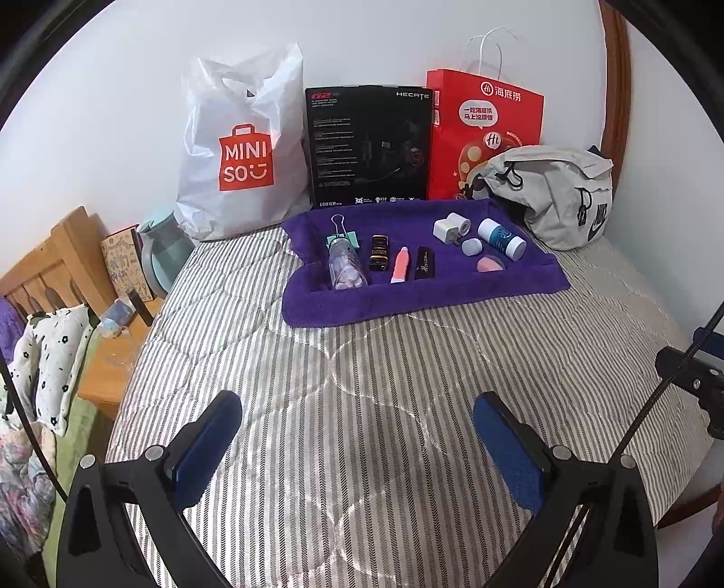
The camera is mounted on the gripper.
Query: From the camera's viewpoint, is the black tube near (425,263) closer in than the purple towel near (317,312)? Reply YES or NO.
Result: NO.
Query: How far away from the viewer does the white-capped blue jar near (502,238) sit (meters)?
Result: 0.358 m.
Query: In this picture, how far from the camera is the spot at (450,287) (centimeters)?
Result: 28.8 cm.
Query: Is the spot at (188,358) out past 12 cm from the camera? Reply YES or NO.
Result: YES.
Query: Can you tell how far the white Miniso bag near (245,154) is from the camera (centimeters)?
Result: 33.2 cm.
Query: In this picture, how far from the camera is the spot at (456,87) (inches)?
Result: 12.3 in.
